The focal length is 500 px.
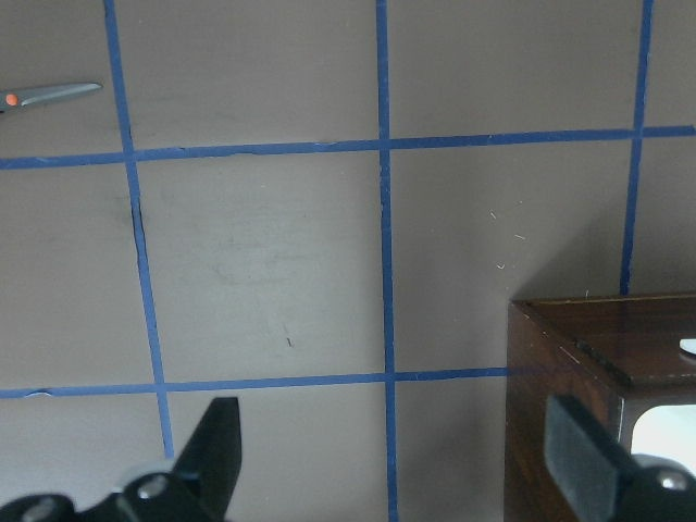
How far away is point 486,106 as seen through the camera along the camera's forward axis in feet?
1.57

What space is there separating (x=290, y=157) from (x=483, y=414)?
13.11 inches

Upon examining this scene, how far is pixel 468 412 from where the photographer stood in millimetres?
532

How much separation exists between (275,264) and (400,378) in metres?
0.18

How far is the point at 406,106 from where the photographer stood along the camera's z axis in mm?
478

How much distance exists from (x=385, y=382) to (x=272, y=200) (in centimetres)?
22.0

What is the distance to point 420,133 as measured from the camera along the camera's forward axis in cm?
48.3

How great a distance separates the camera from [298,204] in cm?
49.3

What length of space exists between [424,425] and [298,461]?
14.0cm

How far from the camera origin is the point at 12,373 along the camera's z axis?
1.701ft

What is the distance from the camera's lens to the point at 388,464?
54.2 cm

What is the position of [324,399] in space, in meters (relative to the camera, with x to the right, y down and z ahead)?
(-0.030, 0.147, 0.527)

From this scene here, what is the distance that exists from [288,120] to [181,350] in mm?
257

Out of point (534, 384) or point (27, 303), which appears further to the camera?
point (27, 303)

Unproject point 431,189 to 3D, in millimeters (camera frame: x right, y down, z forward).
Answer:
(77, -68, 492)

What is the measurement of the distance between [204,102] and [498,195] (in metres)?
0.30

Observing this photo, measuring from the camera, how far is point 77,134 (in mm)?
480

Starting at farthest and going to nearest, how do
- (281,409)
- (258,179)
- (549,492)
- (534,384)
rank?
(281,409)
(258,179)
(534,384)
(549,492)

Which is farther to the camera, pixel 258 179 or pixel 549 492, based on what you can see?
pixel 258 179

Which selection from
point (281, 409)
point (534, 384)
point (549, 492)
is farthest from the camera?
point (281, 409)

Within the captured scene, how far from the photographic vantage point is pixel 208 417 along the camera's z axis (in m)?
0.13

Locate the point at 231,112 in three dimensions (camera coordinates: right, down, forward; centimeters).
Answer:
(-11.6, -14.0, 47.9)
